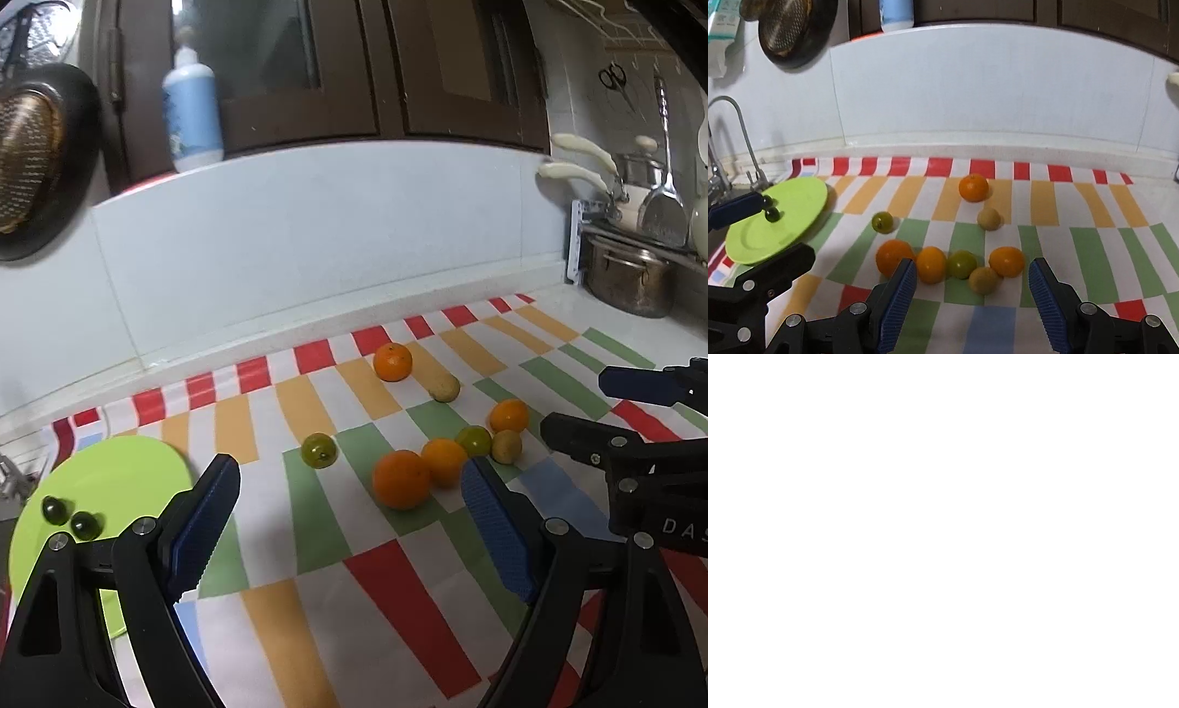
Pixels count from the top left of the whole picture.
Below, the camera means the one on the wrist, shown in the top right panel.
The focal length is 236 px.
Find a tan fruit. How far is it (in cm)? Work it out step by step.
Pixel: (988, 219)
Endpoints: (980, 211), (998, 227)
Apparent span = √((998 - 980)² + (227 - 211)²) = 24 px
Real span ≈ 3.0 cm
Distance from the camera = focal length · real span / apparent span = 236 · 3.0 / 24 = 29.5 cm
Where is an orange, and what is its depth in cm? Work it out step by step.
Pixel: (973, 187)
Endpoints: (958, 190), (990, 187)
Apparent span = √((990 - 958)² + (190 - 187)²) = 32 px
Real span ≈ 4.5 cm
Distance from the camera = focal length · real span / apparent span = 236 · 4.5 / 32 = 33.2 cm
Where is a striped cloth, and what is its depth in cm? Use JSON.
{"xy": [988, 326], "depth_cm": 18.4}
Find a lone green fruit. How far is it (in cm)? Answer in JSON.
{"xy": [883, 221], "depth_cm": 27.1}
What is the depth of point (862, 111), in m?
0.386
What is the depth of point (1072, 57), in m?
0.304
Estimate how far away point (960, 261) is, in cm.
22.1
